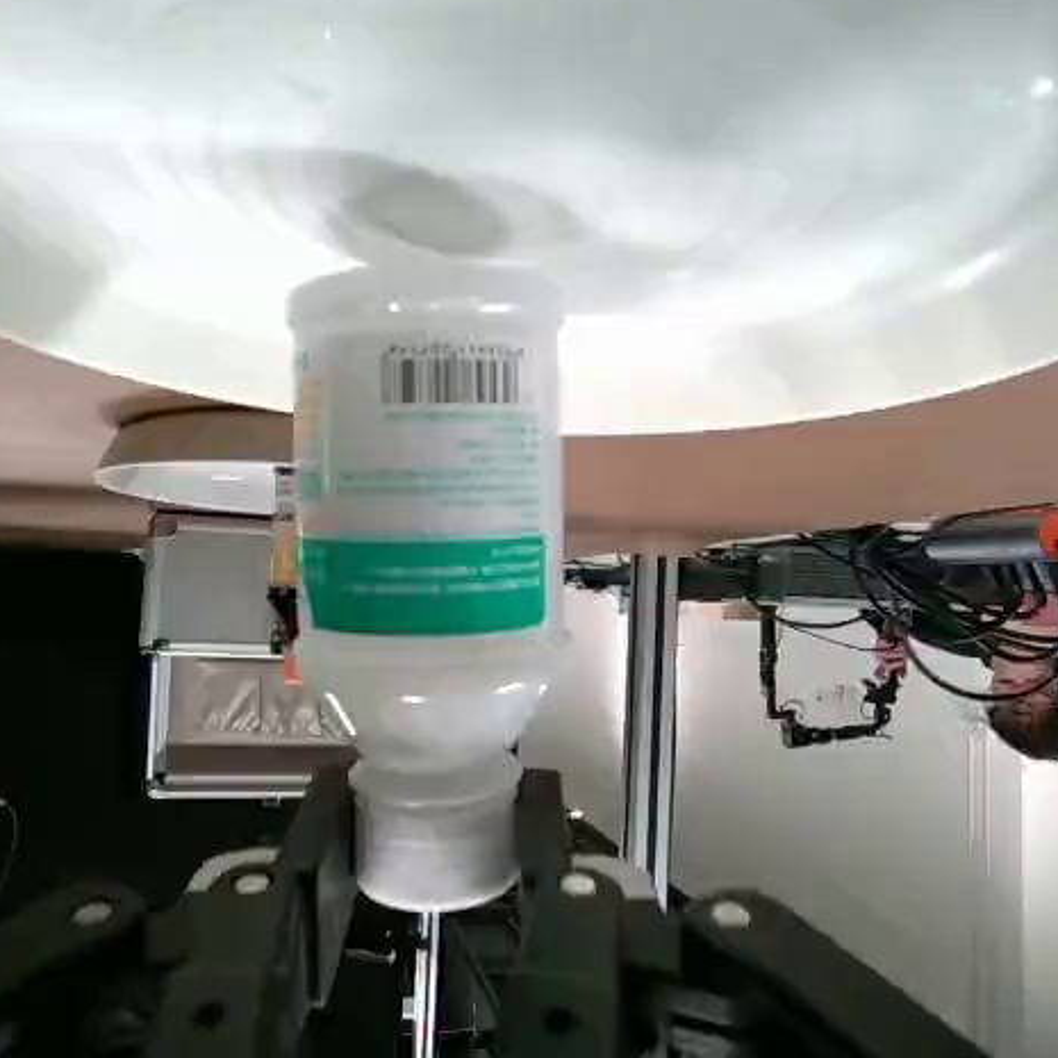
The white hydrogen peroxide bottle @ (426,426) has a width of 4 cm.
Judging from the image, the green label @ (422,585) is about 4 cm long.
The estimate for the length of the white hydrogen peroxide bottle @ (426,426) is 9 cm.
